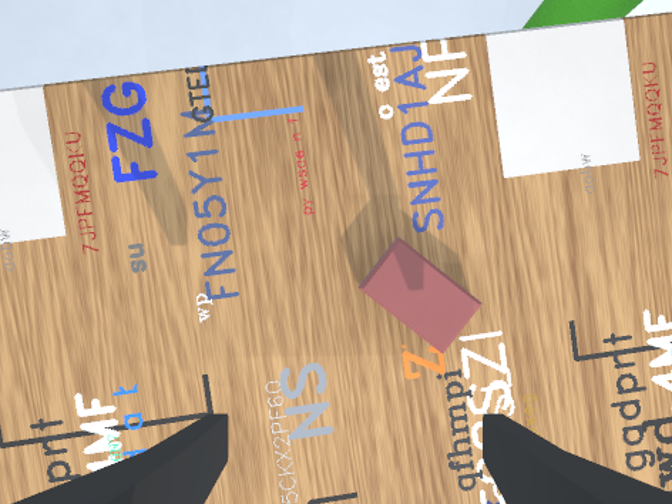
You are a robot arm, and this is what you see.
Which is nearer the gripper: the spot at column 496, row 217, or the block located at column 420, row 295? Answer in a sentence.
The block located at column 420, row 295 sits closer.
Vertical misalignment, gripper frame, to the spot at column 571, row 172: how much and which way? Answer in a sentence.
Shift 3.7 inches up to line up.
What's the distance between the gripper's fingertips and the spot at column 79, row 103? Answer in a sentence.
The spot at column 79, row 103 is 6.6 inches away.
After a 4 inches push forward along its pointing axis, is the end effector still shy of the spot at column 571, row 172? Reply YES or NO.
NO
